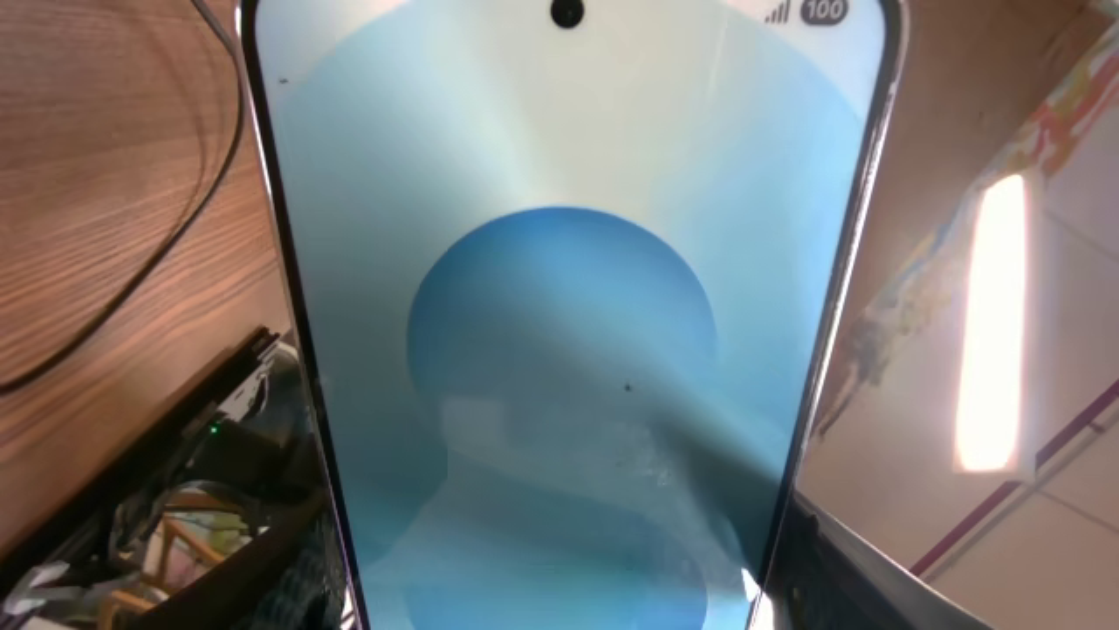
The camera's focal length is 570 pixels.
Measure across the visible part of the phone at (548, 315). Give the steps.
Real size ≈ 7.1 cm
Edge pixels: (294, 315), (836, 315)
Size in the image = 836 - 294 = 542 px
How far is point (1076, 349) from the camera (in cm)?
248.5
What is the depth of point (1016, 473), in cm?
256.0
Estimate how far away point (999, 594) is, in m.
2.54
